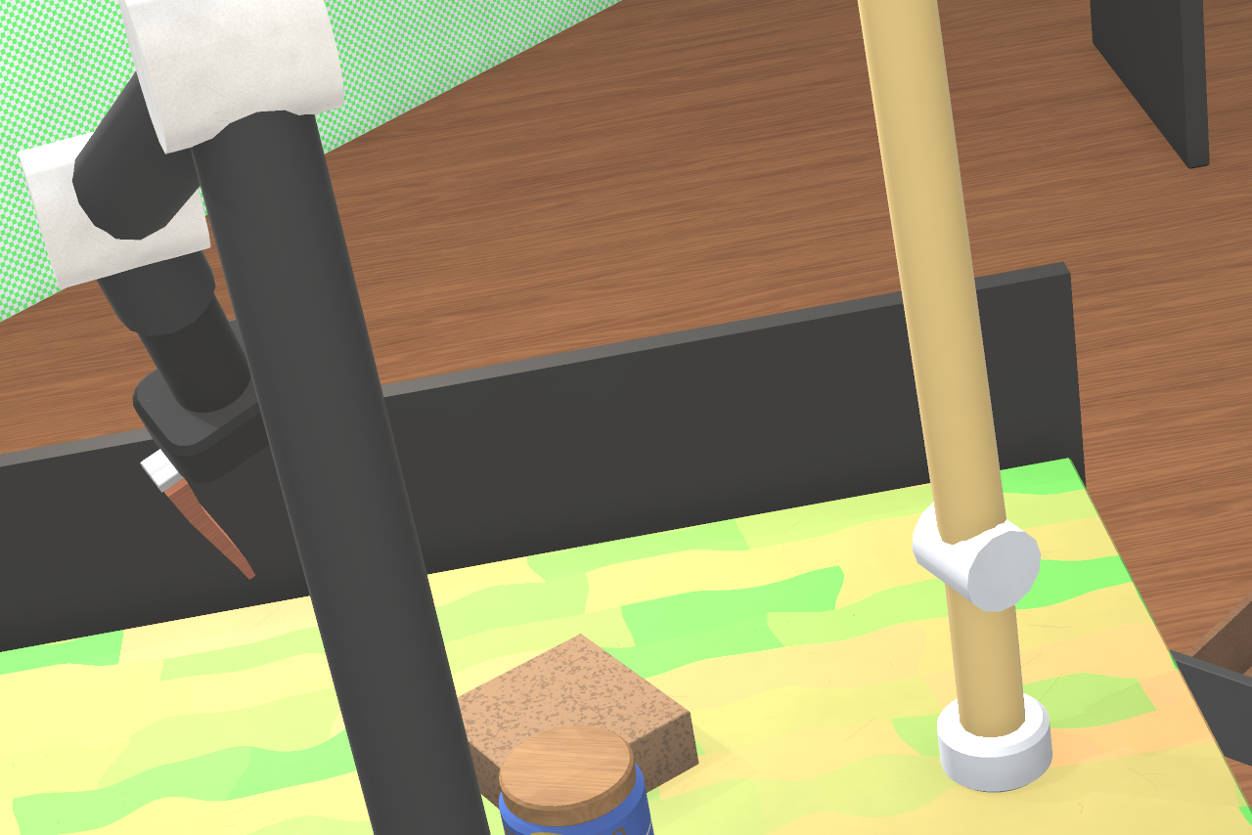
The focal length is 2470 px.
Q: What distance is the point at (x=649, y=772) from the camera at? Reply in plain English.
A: 5.3 ft or so.
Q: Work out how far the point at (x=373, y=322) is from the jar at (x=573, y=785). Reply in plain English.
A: About 7.8 ft apart.
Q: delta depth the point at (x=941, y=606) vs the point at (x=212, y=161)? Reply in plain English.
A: My estimate is 2.7 ft.
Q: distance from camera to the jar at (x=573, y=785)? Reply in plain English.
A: The jar at (x=573, y=785) sits about 4.6 ft away.
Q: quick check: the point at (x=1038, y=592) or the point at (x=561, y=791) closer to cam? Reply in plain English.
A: It looks like the point at (x=561, y=791) is nearer.
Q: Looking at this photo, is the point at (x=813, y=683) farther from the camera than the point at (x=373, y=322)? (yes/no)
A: no
